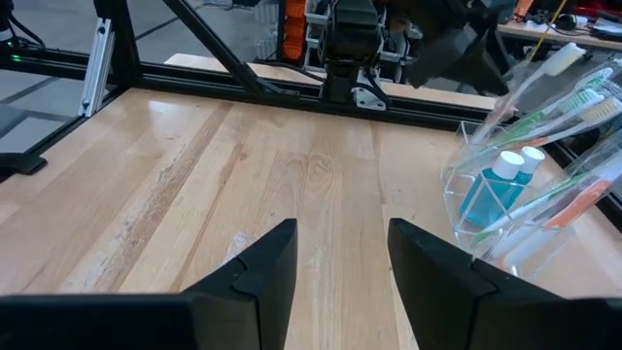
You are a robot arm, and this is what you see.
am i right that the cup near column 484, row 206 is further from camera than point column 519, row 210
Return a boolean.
true
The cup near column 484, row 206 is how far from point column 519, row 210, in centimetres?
around 4.8 centimetres
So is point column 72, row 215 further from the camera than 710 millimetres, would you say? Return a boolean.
false
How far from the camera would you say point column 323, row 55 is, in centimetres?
around 49.2 centimetres
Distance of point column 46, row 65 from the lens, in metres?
around 0.537 metres
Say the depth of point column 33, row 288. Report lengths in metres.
around 0.253 metres
